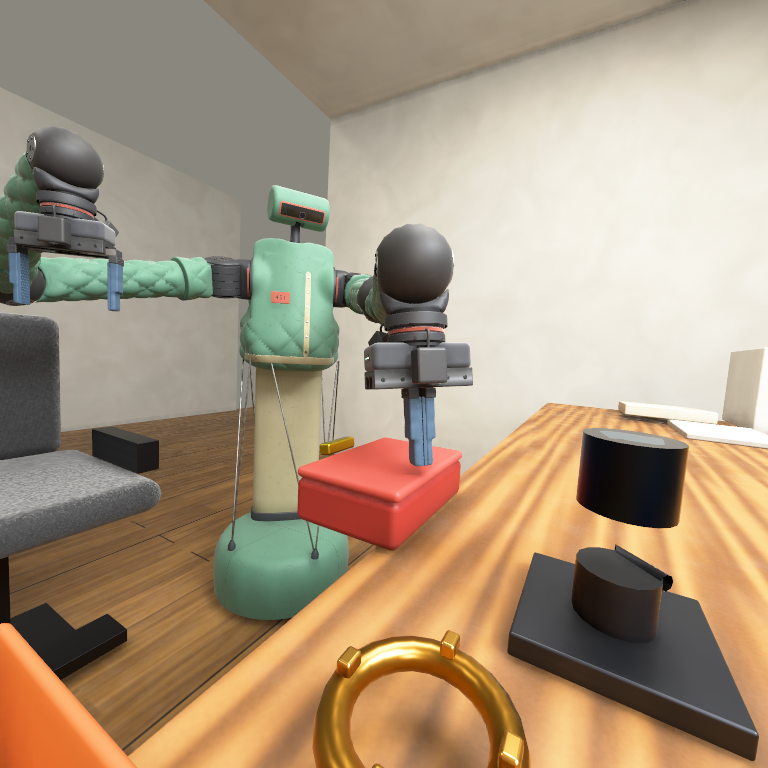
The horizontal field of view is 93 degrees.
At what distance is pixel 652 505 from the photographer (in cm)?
22.3

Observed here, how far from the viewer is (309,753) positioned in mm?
174

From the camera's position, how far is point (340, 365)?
330.6cm

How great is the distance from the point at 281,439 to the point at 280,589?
55.4cm

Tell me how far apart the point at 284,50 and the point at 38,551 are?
3.284m

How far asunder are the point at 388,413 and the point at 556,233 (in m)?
1.791

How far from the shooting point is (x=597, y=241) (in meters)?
2.279

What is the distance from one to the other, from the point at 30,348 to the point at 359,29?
2617 millimetres

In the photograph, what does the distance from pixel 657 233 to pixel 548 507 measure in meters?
2.386

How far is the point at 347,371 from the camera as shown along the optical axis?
10.730 feet

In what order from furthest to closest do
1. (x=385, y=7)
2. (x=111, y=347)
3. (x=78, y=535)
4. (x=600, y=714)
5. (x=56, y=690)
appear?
(x=111, y=347), (x=385, y=7), (x=78, y=535), (x=600, y=714), (x=56, y=690)

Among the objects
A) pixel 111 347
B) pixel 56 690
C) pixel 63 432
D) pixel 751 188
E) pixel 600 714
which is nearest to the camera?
pixel 56 690

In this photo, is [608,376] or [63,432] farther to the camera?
[63,432]

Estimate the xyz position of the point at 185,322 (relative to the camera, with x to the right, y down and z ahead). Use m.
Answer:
(-2.514, -0.779, 4.611)

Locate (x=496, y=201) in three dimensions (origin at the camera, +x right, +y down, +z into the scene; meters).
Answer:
(0.794, -1.288, 2.569)

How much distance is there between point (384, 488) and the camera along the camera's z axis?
355 millimetres

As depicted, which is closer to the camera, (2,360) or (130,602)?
(2,360)

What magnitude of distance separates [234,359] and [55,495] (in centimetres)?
466.0

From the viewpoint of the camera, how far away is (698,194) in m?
2.032

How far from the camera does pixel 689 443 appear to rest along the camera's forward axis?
0.969 metres

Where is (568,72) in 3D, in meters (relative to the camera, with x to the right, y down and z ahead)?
(1.174, -1.982, 2.316)

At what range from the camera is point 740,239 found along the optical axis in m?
1.955

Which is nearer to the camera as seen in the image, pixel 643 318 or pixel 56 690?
pixel 56 690
